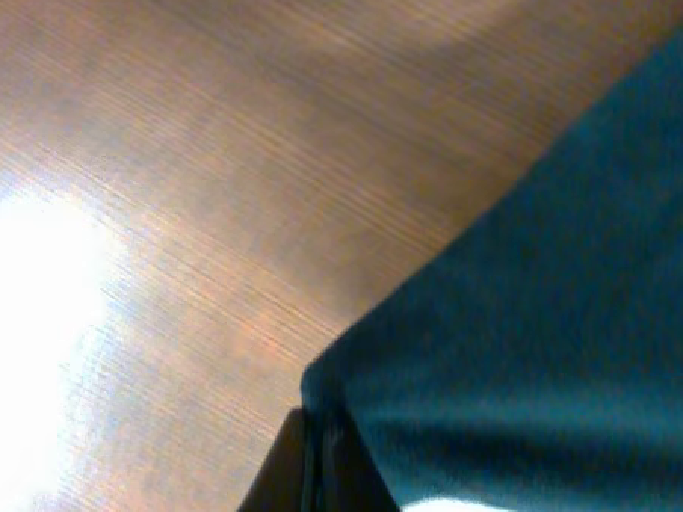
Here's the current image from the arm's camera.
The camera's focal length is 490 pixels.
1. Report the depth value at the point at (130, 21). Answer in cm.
16 centimeters.
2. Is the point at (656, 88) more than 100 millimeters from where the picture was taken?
Yes.
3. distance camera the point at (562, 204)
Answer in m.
0.15 meters.
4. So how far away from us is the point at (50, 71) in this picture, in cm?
16 centimeters.
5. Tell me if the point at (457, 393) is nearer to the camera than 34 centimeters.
Yes.
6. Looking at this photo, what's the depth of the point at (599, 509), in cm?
16 centimeters.
